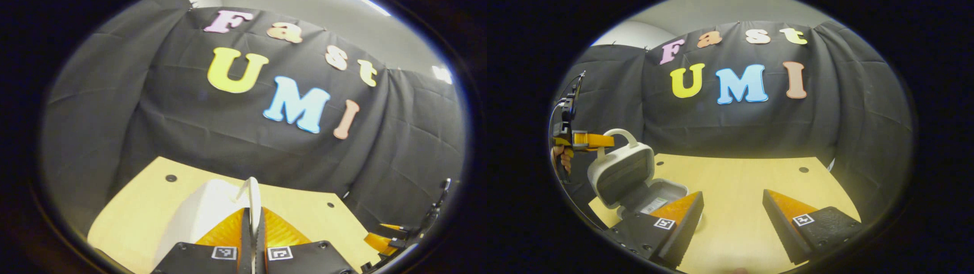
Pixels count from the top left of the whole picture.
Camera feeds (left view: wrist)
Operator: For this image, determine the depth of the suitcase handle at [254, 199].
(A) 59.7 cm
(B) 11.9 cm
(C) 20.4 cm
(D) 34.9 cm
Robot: B
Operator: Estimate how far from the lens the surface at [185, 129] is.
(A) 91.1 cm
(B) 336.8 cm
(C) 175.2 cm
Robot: A
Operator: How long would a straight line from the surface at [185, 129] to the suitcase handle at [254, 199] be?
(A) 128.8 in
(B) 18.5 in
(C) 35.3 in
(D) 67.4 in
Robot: C
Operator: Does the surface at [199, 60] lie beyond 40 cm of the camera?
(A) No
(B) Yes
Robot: B
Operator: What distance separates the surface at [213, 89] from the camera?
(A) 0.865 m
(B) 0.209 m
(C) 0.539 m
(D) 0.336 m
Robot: A
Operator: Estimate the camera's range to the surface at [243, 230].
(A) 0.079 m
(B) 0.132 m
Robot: A
